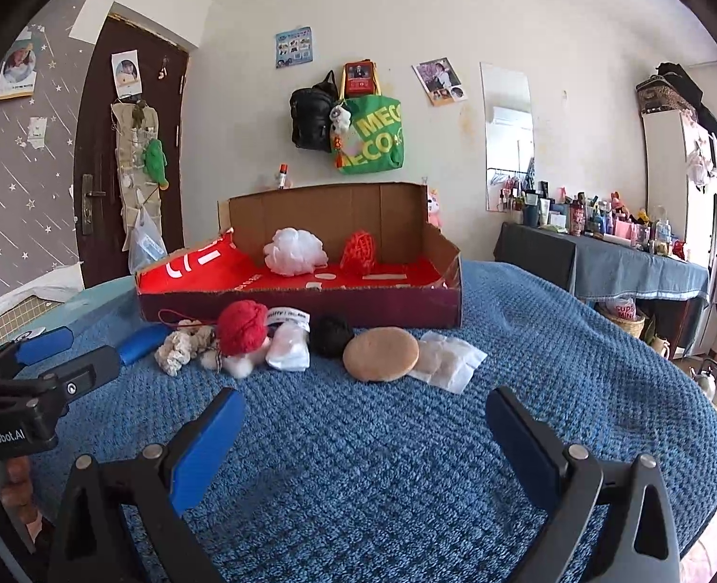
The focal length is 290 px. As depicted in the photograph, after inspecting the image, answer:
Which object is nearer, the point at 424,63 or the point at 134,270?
the point at 134,270

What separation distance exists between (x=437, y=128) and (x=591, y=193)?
1.026 metres

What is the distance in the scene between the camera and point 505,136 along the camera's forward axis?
125.1 cm

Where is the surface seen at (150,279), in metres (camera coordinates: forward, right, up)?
(0.293, -0.255, 0.019)

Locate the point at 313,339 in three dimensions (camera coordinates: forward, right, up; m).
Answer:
(0.220, -0.035, -0.036)

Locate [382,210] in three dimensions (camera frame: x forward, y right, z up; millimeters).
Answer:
(472, 39, 135)

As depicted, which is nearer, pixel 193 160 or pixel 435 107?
pixel 435 107

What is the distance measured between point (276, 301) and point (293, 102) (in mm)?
1222

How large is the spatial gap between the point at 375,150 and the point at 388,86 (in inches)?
16.88

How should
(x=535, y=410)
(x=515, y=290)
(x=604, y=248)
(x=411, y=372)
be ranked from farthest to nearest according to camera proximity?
(x=604, y=248) > (x=515, y=290) > (x=411, y=372) > (x=535, y=410)

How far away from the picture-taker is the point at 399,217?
1.552ft

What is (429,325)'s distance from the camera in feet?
0.842

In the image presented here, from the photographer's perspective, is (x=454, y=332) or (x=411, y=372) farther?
(x=454, y=332)

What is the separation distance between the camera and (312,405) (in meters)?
0.164

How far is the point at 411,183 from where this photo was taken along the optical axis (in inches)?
17.73

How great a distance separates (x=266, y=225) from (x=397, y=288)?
13.71 inches

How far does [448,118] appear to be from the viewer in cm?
125.7

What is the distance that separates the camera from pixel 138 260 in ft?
3.481

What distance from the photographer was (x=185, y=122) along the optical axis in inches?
52.36

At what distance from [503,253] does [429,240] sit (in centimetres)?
112.5

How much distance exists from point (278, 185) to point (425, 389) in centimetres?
136.6

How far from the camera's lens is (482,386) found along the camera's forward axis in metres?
0.172

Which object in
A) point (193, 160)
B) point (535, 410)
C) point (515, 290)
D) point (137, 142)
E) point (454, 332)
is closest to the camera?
point (535, 410)
